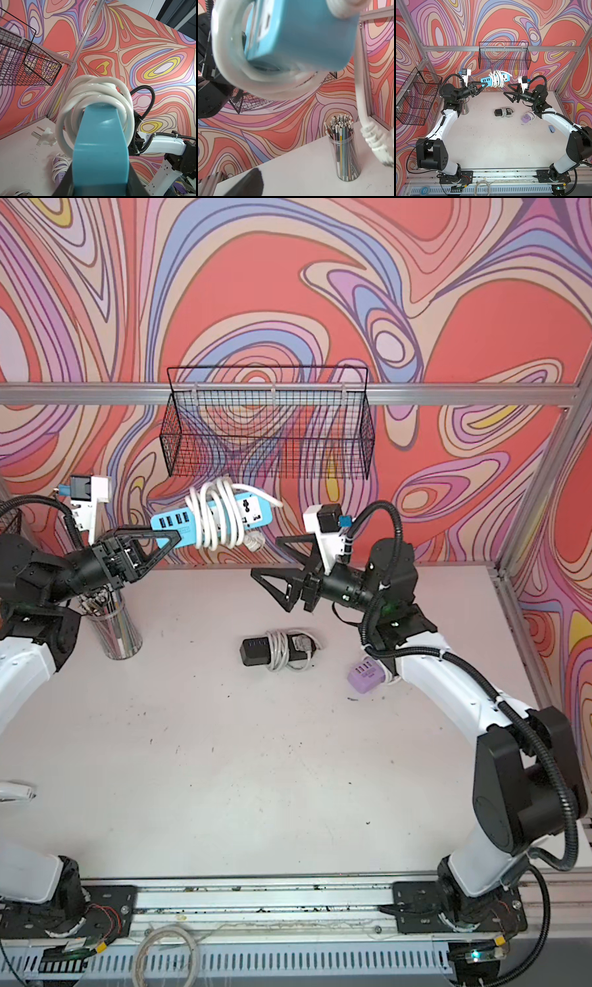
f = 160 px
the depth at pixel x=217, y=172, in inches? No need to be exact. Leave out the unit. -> 31
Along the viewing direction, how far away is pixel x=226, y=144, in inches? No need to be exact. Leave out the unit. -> 30
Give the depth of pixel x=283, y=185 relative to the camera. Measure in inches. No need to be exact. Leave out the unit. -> 24
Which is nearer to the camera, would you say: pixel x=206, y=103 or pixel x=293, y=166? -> pixel x=206, y=103
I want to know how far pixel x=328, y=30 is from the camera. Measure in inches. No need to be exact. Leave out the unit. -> 2
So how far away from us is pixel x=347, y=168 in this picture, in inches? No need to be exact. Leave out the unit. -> 20
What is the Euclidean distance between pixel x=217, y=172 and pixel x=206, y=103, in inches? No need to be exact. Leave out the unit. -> 22
